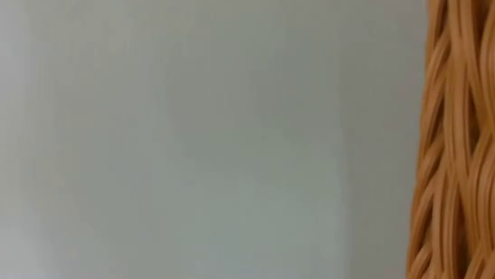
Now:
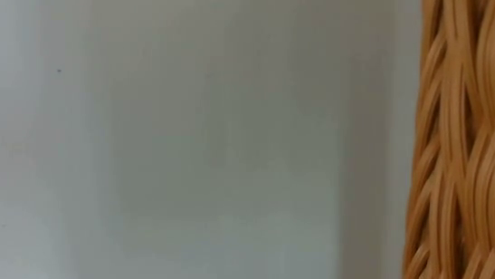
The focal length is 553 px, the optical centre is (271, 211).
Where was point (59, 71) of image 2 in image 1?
[14, 189]
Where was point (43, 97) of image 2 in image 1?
[5, 212]
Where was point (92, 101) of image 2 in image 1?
[47, 207]
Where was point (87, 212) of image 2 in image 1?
out of view
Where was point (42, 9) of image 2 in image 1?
out of view
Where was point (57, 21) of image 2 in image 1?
[6, 149]
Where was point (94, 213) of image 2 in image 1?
out of view
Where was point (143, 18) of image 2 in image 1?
[81, 130]
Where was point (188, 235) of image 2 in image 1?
out of view
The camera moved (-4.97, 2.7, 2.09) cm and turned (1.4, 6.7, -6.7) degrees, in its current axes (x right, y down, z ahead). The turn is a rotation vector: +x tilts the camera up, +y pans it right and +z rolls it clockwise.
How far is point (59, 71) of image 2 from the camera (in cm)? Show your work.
Same point in image 1: (14, 189)
Lens distortion: small
Corrected for the turn = (14, 189) rotated by (-1.4, -6.7, 6.7) degrees = (-65, 166)
Disparity in x = -65 - 59 = -124 px
Pixels from centre = -65 - 271 = -336 px
Depth = (focal length × move right - pixels from centre × move ahead) / disparity = (553 × (-4.97) - (-336) × 2.09) / (-124) = (-2748.41 - (-702.24)) / (-124) = -2046.17 / (-124) = 16.5 cm
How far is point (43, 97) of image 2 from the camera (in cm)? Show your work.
Same point in image 1: (5, 212)
Lens distortion: small
Corrected for the turn = (5, 212) rotated by (-1.4, -6.7, 6.7) degrees = (-78, 189)
Disparity in x = -78 - 43 = -121 px
Pixels from centre = -78 - 271 = -349 px
Depth = (focal length × move right - pixels from centre × move ahead) / disparity = (553 × (-4.97) - (-349) × 2.09) / (-121) = (-2748.41 - (-729.41)) / (-121) = -2019 / (-121) = 16.7 cm
